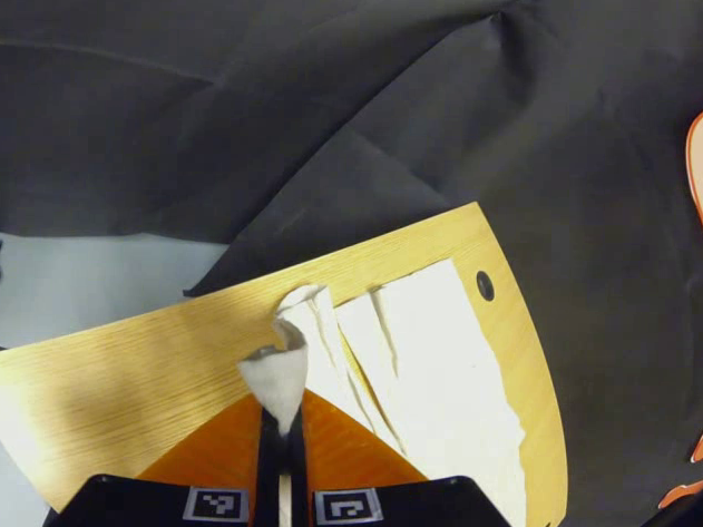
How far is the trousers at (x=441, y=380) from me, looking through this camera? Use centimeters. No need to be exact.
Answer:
35 cm
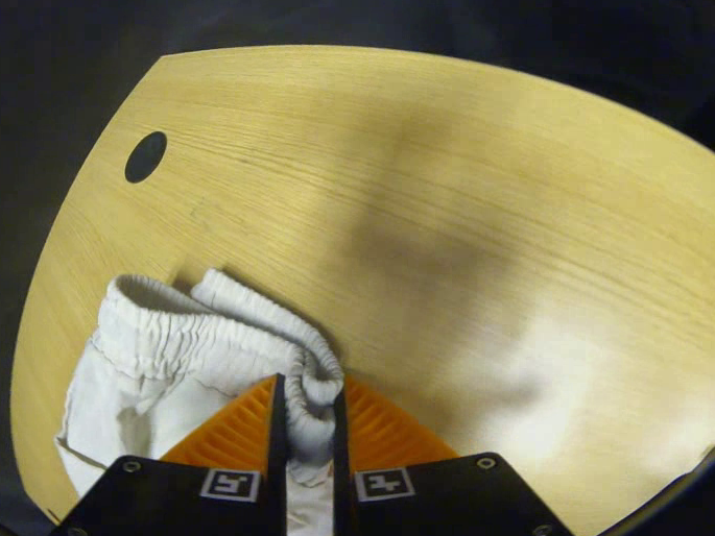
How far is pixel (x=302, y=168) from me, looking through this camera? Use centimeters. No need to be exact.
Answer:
17 cm
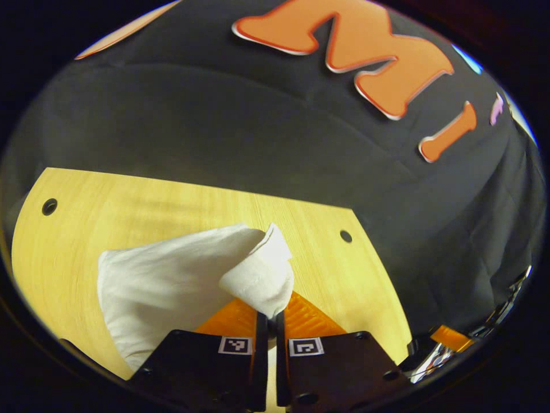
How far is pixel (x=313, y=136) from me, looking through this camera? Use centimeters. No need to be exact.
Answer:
33 cm
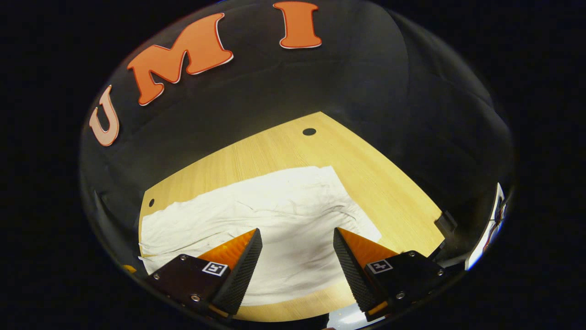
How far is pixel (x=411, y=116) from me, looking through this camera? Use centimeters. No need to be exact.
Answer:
55 cm
